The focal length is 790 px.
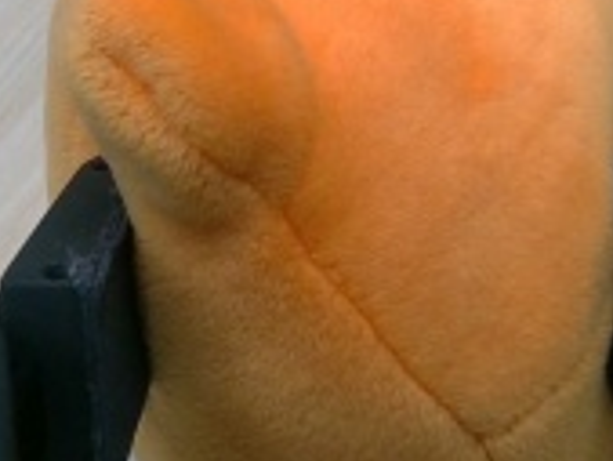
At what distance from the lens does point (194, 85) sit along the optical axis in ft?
0.230

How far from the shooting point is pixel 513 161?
0.076 meters

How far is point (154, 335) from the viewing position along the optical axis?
8.5cm

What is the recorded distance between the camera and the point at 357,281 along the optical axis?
75 millimetres

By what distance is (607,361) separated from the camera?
86mm

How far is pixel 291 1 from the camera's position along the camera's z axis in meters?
0.074

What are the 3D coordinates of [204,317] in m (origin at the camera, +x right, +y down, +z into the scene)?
(-0.010, 0.009, 0.080)

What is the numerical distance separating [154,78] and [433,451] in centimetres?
4.4

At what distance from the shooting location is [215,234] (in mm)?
76

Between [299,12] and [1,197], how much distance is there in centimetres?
16.9

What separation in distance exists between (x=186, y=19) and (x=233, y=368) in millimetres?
35

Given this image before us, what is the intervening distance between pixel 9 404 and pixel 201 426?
0.028 m

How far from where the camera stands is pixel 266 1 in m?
0.072

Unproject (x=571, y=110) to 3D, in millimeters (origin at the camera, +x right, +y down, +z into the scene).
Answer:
(26, -12, 78)

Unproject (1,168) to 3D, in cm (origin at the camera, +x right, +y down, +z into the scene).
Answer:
(-8.8, -1.8, 22.7)

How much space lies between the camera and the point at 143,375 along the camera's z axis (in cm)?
8.5
